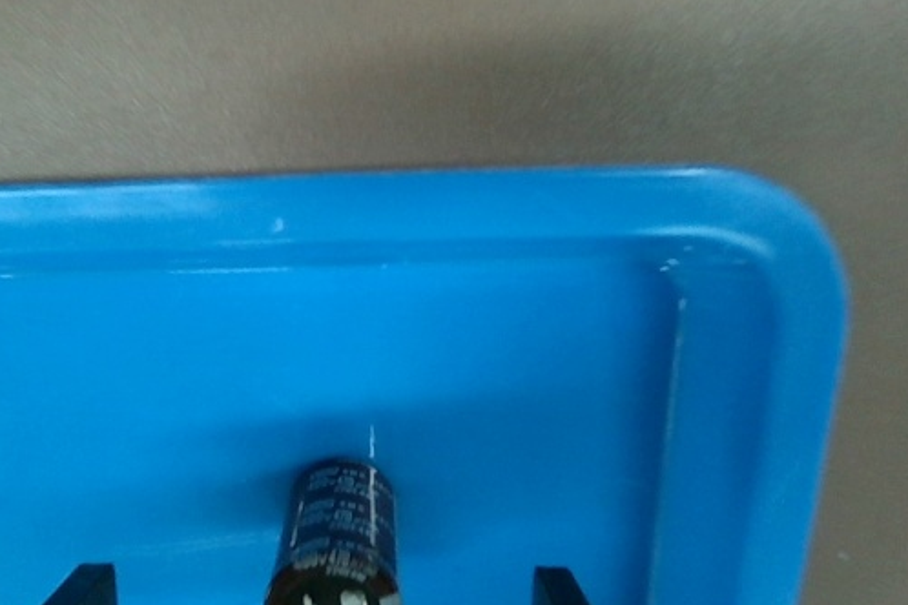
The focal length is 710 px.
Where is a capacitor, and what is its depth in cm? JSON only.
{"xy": [338, 536], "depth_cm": 15.8}
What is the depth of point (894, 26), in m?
0.164
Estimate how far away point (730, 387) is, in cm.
17.0
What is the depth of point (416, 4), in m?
0.162
